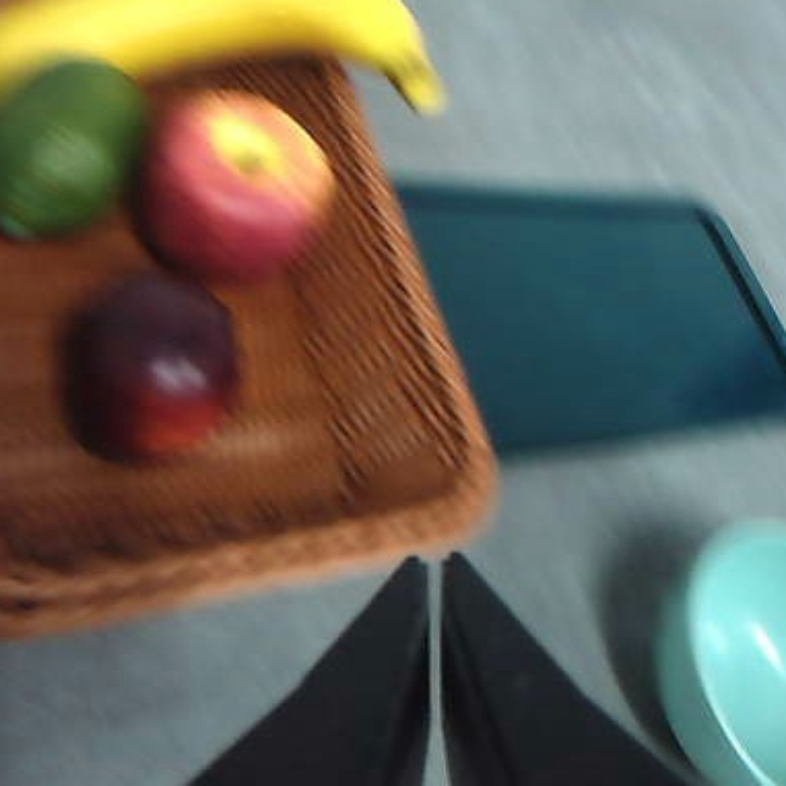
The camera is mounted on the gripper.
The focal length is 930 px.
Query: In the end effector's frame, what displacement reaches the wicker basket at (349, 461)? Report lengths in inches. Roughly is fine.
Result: left 1 inch / down 4 inches / forward 9 inches
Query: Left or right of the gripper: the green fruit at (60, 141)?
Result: left
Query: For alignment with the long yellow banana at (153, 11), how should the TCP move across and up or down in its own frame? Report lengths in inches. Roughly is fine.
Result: left 5 inches / up 3 inches
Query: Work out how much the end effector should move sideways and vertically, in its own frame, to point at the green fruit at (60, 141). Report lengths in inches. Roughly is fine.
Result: left 5 inches / up 1 inch
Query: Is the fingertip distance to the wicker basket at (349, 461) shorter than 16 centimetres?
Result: no
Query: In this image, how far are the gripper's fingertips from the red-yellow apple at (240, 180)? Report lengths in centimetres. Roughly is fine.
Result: 26 centimetres
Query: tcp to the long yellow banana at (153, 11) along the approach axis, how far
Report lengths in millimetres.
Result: 306 millimetres
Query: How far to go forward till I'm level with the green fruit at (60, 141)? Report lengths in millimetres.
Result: 242 millimetres
